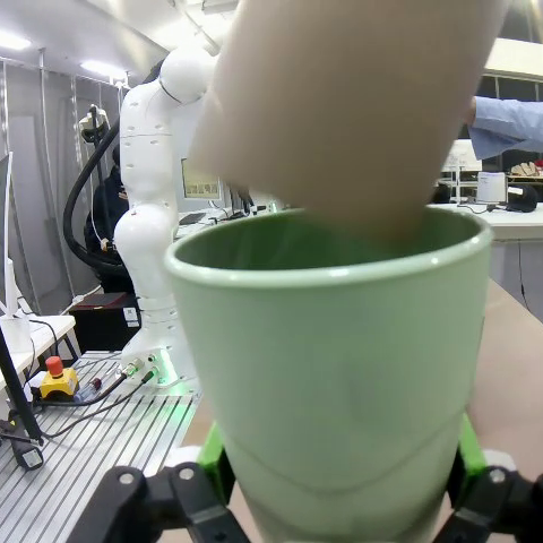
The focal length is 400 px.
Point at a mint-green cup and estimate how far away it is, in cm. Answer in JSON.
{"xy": [334, 342], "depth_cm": 6.5}
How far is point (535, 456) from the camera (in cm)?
38.5
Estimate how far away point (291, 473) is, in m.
0.081
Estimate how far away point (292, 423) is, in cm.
7.4
